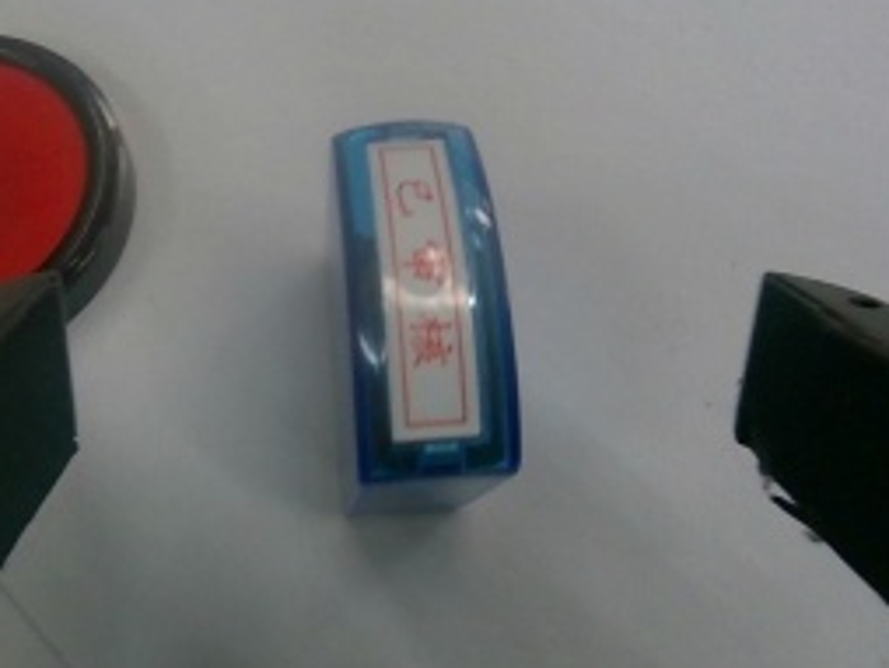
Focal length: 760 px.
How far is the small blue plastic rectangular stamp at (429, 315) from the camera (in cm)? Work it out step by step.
Real size ≈ 2.0 cm
Endpoints: (341, 319), (509, 312)
Apparent size = √((509 − 341)² + (319 − 312)²) = 168 px
Depth = focal length × real size / apparent size = 760 × 2.0 / 168 = 9.0 cm
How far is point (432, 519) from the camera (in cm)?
13.6
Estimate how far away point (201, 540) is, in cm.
13.5
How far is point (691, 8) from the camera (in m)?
0.175
